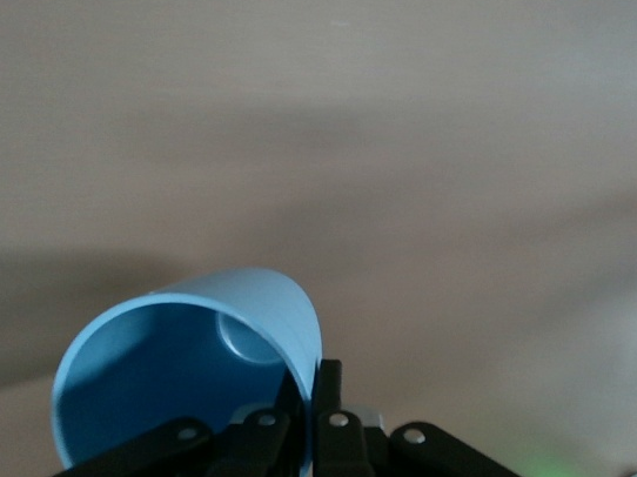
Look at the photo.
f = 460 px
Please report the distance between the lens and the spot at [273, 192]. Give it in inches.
12.4in, roughly.
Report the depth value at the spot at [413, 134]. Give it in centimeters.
The camera is 35.7cm from the spot at [413, 134].
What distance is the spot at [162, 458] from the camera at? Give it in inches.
4.2in or so.
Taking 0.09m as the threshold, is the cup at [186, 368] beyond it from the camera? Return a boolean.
true
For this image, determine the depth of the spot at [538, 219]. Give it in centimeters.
Maybe 46.1cm.
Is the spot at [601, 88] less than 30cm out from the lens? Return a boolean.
false
